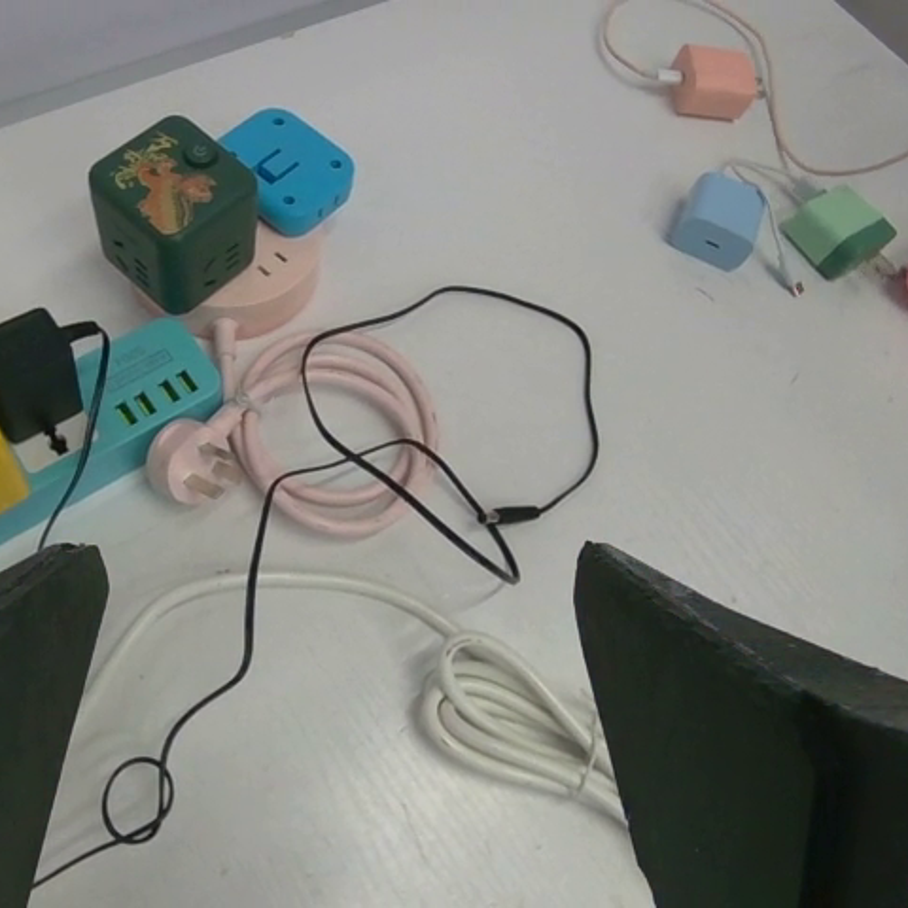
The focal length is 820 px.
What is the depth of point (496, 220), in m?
0.49
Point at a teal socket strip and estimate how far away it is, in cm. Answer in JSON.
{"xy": [161, 388], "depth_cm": 36.7}
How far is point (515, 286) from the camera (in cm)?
47.4
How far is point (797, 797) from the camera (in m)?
0.08
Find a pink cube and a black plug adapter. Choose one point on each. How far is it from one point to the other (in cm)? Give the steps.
Pink cube: pixel (717, 89), depth ≈ 53.1 cm
Black plug adapter: pixel (21, 358), depth ≈ 30.6 cm
Difference in the image plane ≈ 41.8 cm
Depth difference = 53.1 − 30.6 = 22.5 cm
Straight-line distance = √(difference in the image plane² + depth difference²) = √(41.8² + 22.5²) = 47.5 cm
